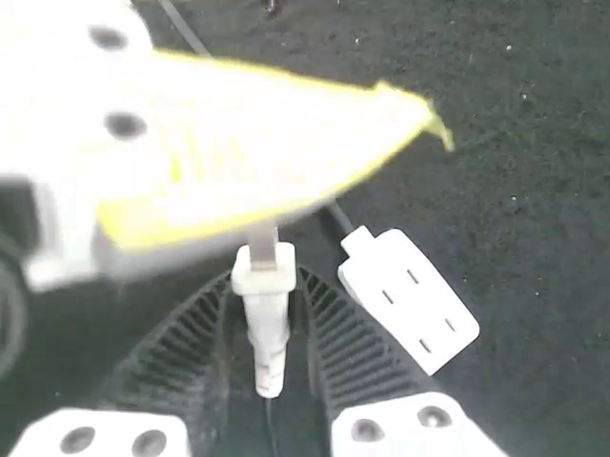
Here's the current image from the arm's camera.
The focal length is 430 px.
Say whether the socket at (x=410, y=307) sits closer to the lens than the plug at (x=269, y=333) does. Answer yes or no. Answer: no
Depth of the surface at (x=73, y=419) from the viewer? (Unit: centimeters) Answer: Roughly 7.2cm.
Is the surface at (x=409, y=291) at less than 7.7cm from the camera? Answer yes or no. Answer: no
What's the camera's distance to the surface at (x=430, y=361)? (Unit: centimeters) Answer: About 15.0cm.
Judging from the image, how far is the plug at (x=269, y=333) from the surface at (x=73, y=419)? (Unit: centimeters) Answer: approx 5.4cm
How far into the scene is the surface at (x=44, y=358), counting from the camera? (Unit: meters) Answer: Maybe 0.163m.
